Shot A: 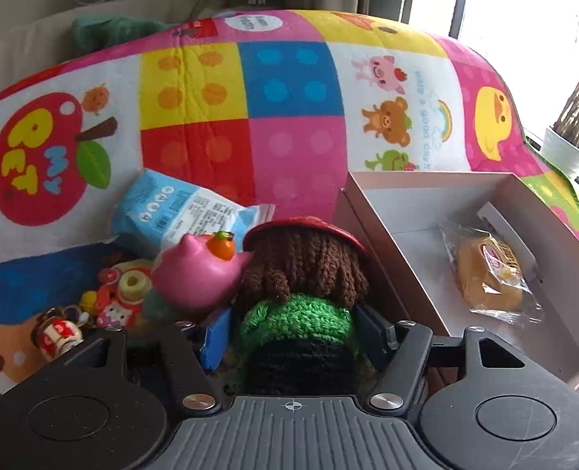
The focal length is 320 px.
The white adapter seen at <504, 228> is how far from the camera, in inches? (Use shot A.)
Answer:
9.4 inches
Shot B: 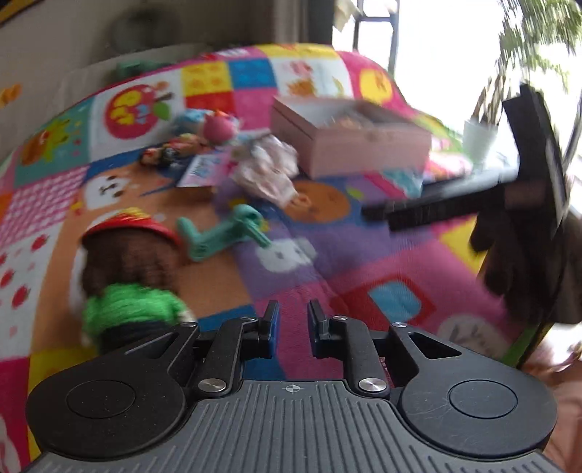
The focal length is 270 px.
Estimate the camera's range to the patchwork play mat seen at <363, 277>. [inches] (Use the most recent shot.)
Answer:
8.4 inches
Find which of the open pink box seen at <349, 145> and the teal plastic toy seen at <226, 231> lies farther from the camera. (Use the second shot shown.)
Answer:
the open pink box
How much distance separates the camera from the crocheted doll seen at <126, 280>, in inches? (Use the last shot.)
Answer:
5.3 inches
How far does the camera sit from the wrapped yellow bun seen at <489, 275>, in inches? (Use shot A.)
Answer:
8.0 inches
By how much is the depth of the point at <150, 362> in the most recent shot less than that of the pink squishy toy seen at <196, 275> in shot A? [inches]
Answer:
3.0 inches
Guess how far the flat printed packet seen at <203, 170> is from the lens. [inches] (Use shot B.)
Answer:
11.7 inches
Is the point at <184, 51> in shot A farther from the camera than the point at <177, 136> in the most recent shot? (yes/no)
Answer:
no
